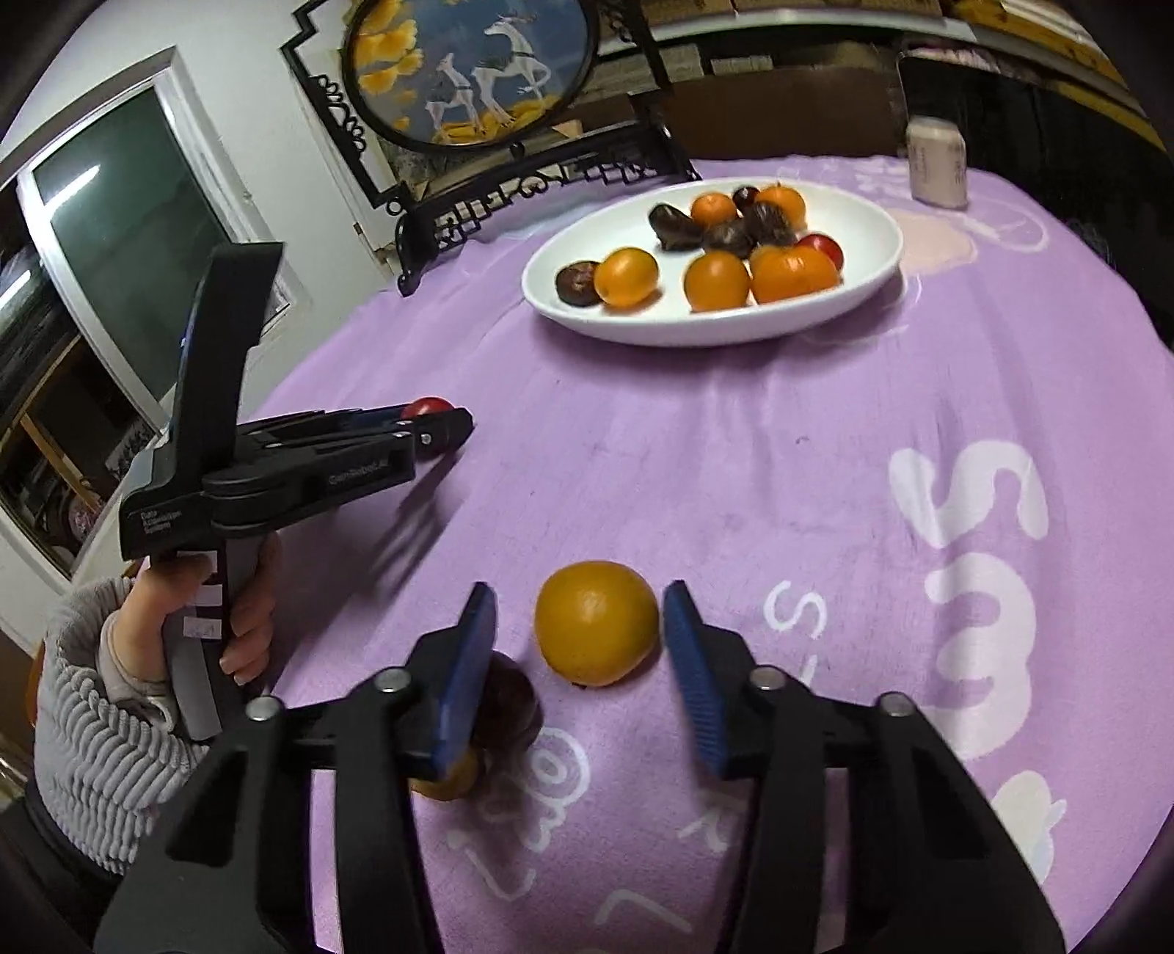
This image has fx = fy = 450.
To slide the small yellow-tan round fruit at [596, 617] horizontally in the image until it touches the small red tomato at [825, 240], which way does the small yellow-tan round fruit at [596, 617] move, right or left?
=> right
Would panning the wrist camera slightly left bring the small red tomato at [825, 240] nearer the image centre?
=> no
